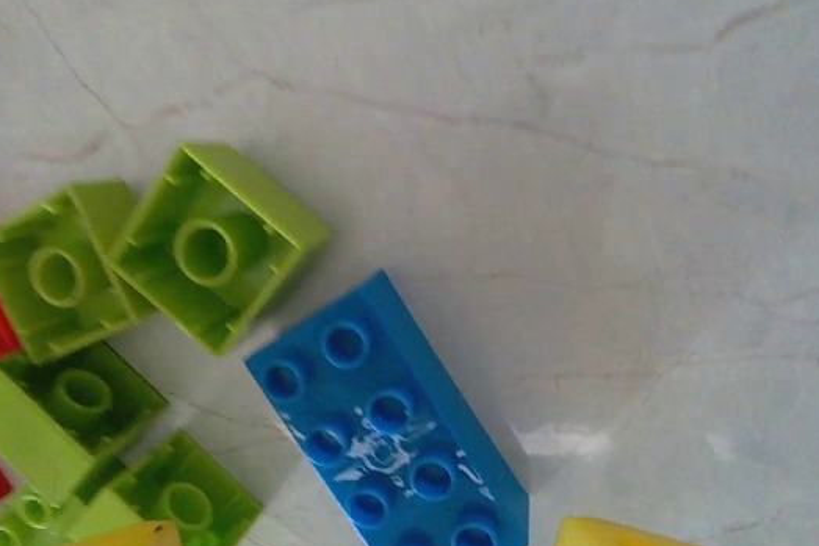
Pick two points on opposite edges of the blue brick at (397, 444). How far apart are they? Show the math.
Physical size ~ 3.5 cm
Opposite edges: (329, 488), (466, 400)
Size in the image = sqrt((466 - 329)**2 + (488 - 400)**2) = 163 px
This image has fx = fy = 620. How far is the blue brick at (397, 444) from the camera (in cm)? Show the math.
Depth = focal length * physical size / size in the image = 620 * 3.5 / 163 = 13.3 cm
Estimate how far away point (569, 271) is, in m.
0.127
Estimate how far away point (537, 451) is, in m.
0.138
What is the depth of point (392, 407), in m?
0.124
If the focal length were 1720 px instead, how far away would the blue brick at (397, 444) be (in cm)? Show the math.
Depth = focal length * physical size / size in the image = 1720 * 3.5 / 163 = 36.9 cm
